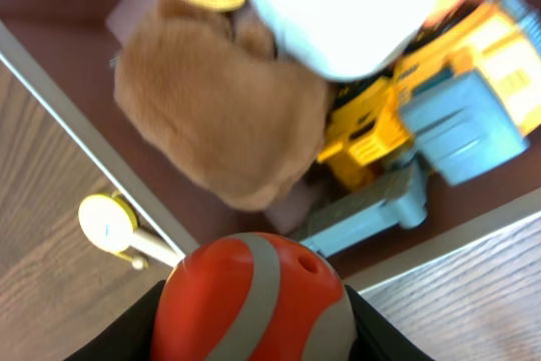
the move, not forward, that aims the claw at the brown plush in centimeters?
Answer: left: 1.2; up: 4.3
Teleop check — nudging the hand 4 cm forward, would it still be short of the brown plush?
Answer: Yep
